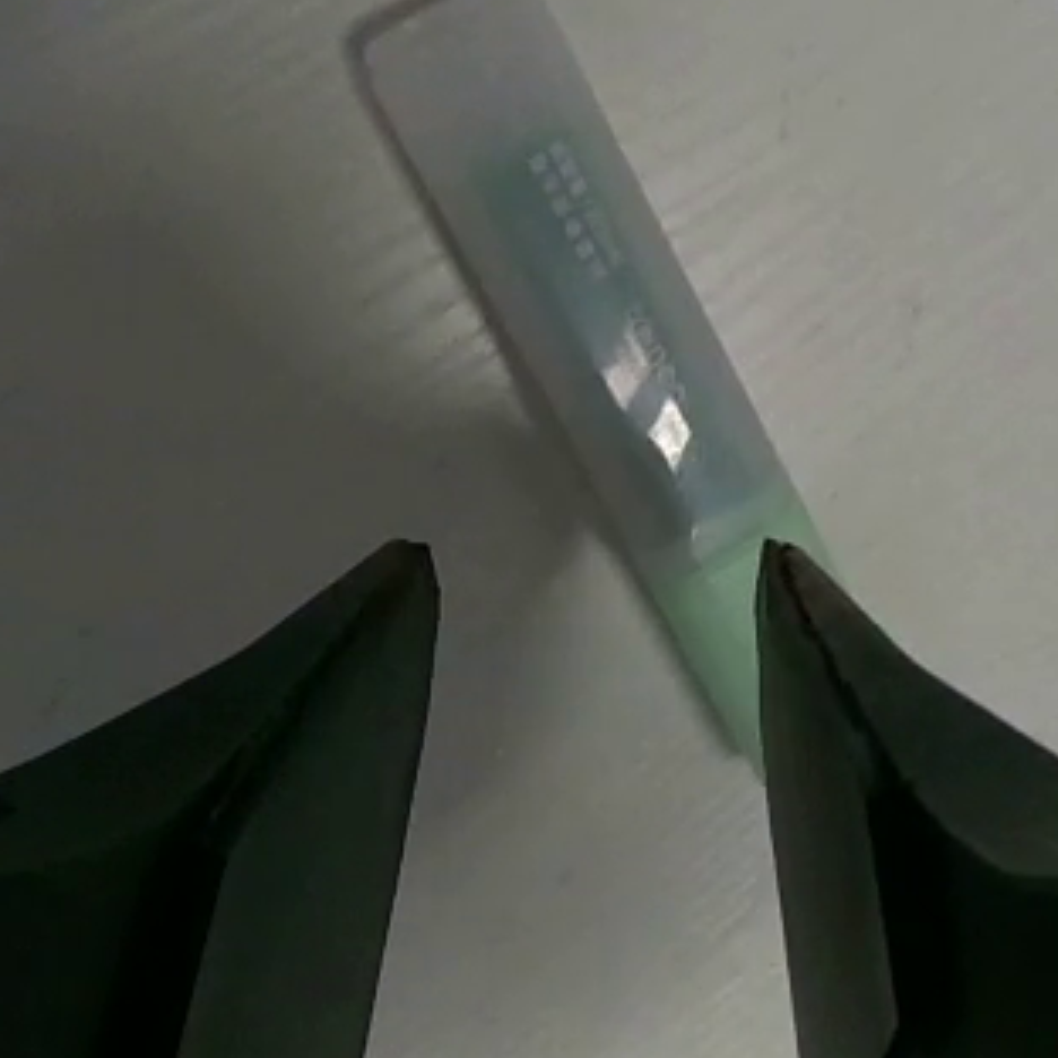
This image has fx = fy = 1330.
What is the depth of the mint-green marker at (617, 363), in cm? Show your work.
Actual span ≈ 2.5 cm
Edge pixels: (546, 403), (704, 317)
Span in pixels = sqrt((704 - 546)^2 + (403 - 317)^2) = 180 px
Distance = focal length * actual span / span in pixels = 1330 * 2.5 / 180 = 18.5 cm
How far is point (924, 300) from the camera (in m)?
0.20
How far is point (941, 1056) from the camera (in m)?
0.07
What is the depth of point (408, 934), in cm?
18.7
